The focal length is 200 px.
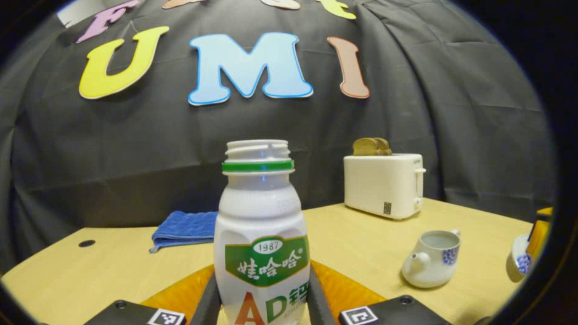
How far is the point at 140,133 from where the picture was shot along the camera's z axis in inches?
17.34

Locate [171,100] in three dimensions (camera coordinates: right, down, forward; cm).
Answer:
(-32.6, -21.3, 46.9)

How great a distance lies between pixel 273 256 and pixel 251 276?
0.02 metres

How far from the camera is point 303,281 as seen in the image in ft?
0.30

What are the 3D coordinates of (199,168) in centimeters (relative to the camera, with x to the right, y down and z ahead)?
(-24.3, 1.7, 50.1)

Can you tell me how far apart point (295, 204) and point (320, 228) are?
0.38 m

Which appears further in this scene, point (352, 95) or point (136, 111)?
point (352, 95)

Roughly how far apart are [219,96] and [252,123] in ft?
0.43

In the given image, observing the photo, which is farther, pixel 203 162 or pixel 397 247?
pixel 203 162

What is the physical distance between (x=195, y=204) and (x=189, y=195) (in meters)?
0.04

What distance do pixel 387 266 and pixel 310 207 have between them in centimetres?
37.9

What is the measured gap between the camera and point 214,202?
520mm

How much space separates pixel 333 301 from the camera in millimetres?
75

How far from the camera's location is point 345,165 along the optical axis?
572mm

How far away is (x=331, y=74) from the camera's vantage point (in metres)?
0.63

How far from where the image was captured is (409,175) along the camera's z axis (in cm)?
39.9

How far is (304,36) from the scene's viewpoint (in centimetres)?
59.9

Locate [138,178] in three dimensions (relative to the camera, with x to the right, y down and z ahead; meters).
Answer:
(-0.427, 0.044, 0.441)

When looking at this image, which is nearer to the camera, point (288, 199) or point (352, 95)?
point (288, 199)

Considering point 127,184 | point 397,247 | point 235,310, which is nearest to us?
point 235,310

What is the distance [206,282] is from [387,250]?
31.2 centimetres

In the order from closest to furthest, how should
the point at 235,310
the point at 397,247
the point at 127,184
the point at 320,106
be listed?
the point at 235,310
the point at 397,247
the point at 127,184
the point at 320,106

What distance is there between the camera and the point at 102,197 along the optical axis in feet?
1.30
